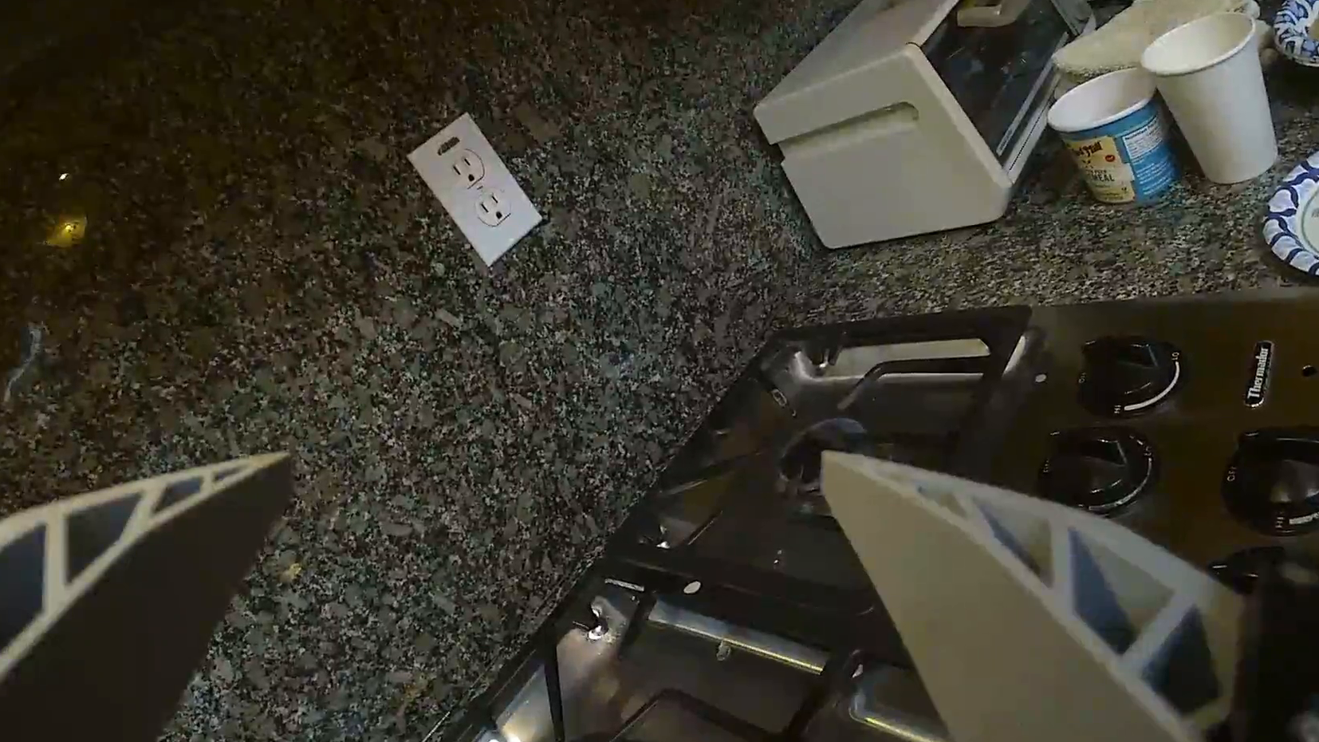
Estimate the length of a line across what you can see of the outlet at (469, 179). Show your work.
True size ≈ 11.1 cm
Endpoints: (436, 134), (515, 241)
Size in pixels = √((515 - 436)² + (241 - 134)²) = 133 px
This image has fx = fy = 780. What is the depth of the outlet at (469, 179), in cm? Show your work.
Distance from the camera = focal length · true size / size in pixels = 780 · 11.1 / 133 = 65.1 cm
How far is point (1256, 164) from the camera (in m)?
0.499
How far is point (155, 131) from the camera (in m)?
0.522
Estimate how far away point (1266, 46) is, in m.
0.581
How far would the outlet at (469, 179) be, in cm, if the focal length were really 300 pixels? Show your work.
Distance from the camera = focal length · true size / size in pixels = 300 · 11.1 / 133 = 25.0 cm
